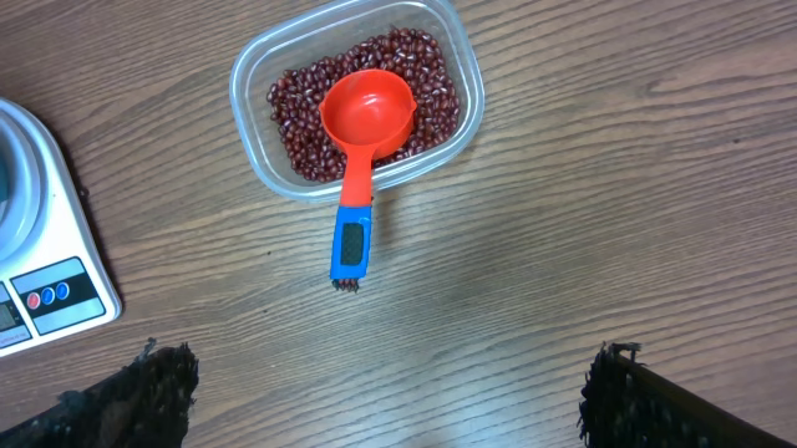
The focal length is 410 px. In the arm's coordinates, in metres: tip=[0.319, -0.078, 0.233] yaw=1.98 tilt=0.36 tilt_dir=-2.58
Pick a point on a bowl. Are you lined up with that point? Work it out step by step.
Bowl: pixel (336, 25)
Where the gripper would land: (412, 243)
Offset right in the image ~ -0.052 m
Offset up in the image ~ 0.152 m
Image right, in the arm's axes = (cos(yaw), sin(yaw)) = (cos(1.98), sin(1.98)) = (-0.398, 0.917)
Image up, in the arm's axes = (-sin(yaw), cos(yaw)) = (-0.917, -0.398)
Move = offset right * image right + offset up * image up = -0.052 * (-0.398, 0.917) + 0.152 * (-0.917, -0.398) = (-0.119, -0.108) m
New position = tip + move = (0.319, -0.078) + (-0.119, -0.108) = (0.200, -0.186) m
Distance to move = sqrt((-0.119)**2 + (-0.108)**2) = 0.161 m
Lined up (within 0.02 m)? 0.161 >= 0.02, so no
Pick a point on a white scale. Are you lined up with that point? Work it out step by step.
White scale: pixel (59, 299)
Where the gripper would land: (412, 243)
Offset right in the image ~ -0.302 m
Offset up in the image ~ -0.052 m
Image right, in the arm's axes = (cos(yaw), sin(yaw)) = (cos(1.98), sin(1.98)) = (-0.398, 0.917)
Image up, in the arm's axes = (-sin(yaw), cos(yaw)) = (-0.917, -0.398)
Move = offset right * image right + offset up * image up = -0.302 * (-0.398, 0.917) + (-0.052) * (-0.917, -0.398) = (0.168, -0.256) m
New position = tip + move = (0.319, -0.078) + (0.168, -0.256) = (0.487, -0.334) m
Distance to move = sqrt(0.168**2 + (-0.256)**2) = 0.306 m
Lined up (within 0.02 m)? 0.306 >= 0.02, so no
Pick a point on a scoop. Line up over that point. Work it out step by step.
Scoop: pixel (366, 107)
Where the gripper would land: (412, 243)
Offset right in the image ~ -0.035 m
Offset up in the image ~ 0.103 m
Image right, in the arm's axes = (cos(yaw), sin(yaw)) = (cos(1.98), sin(1.98)) = (-0.398, 0.917)
Image up, in the arm's axes = (-sin(yaw), cos(yaw)) = (-0.917, -0.398)
Move = offset right * image right + offset up * image up = -0.035 * (-0.398, 0.917) + 0.103 * (-0.917, -0.398) = (-0.081, -0.073) m
New position = tip + move = (0.319, -0.078) + (-0.081, -0.073) = (0.238, -0.151) m
Distance to move = sqrt((-0.081)**2 + (-0.073)**2) = 0.109 m
Lined up before moving (within 0.02 m)? 0.109 >= 0.02, so no
